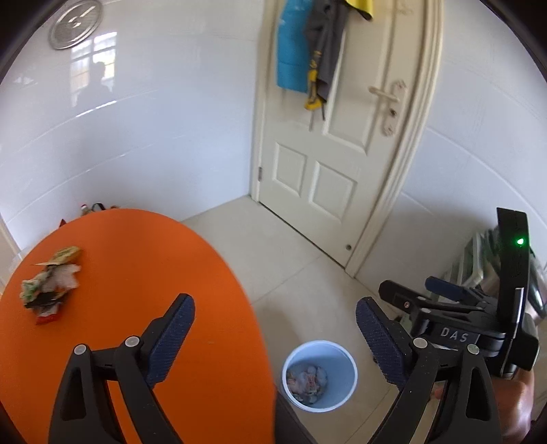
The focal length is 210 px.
the surface at (x=297, y=251) depth: 1.342 m
sensor-to-blue bin at pixel (x=349, y=362) distance: 0.707 m
nearest to cam (the orange counter at pixel (x=164, y=260)|the surface at (x=337, y=154)): the orange counter at pixel (x=164, y=260)
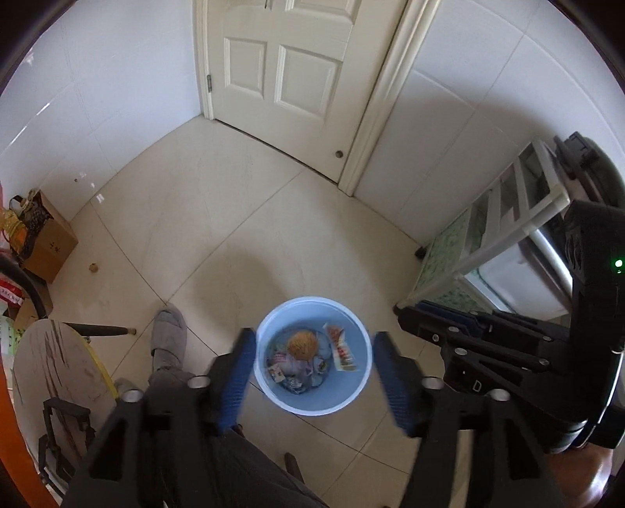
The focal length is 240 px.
the closed door at pixel (x=285, y=70) depth: 0.731 m
sensor-to-surface at (x=350, y=462) distance: 0.653 m
nearest to cam (the surface at (x=145, y=203)|the surface at (x=350, y=437)): the surface at (x=350, y=437)
